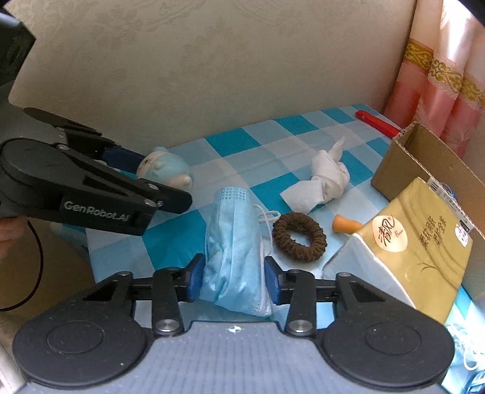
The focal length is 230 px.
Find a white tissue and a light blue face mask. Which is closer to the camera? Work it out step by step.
White tissue: pixel (330, 177), depth ≈ 20.0 cm
Light blue face mask: pixel (233, 281), depth ≈ 11.9 cm
Comparison: 11.9 < 20.0
Closer: light blue face mask
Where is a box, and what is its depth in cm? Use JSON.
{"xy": [416, 152], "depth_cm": 25.8}
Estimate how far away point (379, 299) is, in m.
0.067
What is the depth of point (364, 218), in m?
0.207
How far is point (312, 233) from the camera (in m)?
0.179
